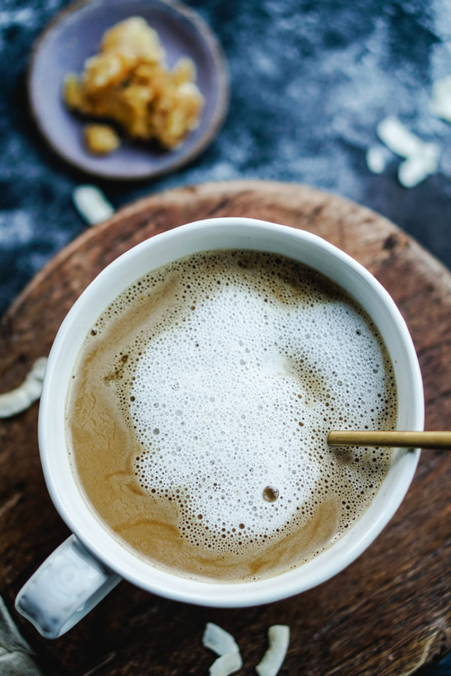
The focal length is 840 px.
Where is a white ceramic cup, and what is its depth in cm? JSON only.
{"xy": [94, 539], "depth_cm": 19.4}
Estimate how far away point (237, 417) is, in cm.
20.5
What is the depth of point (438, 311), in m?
0.23
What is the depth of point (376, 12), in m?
0.32
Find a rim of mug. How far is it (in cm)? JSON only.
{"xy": [138, 563], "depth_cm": 19.7}
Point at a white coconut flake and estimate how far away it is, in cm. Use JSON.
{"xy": [398, 137], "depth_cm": 31.4}
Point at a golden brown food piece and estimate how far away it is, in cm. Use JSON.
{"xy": [137, 86], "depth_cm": 29.5}
